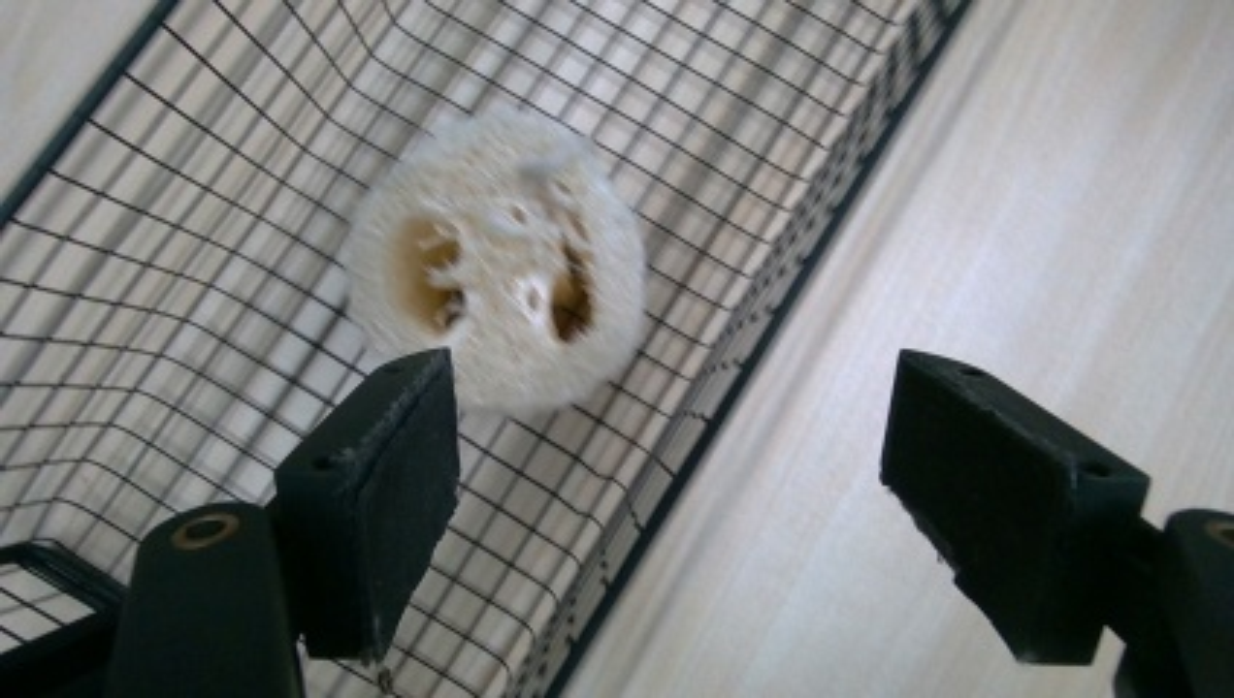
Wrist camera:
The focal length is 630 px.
1. Can I get the width of the pale round loofah sponge located at x=496, y=260? [cm] Leave out the unit.
5.8
